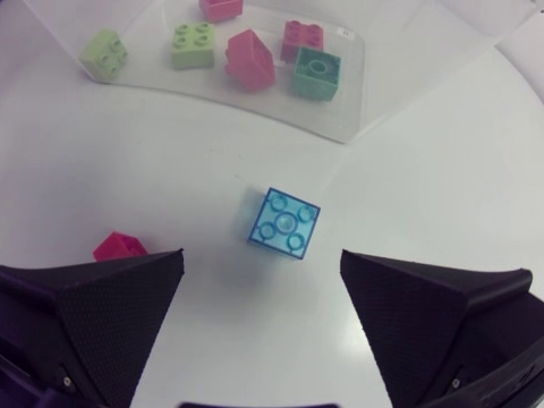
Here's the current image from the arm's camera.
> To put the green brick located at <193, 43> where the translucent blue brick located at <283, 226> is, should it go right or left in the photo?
Right
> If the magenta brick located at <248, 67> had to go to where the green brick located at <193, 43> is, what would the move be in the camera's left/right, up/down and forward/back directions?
Left 1.1 in, up 0.4 in, back 0.4 in
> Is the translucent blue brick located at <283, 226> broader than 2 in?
No
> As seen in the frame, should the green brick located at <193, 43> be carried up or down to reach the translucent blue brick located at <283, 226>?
Down
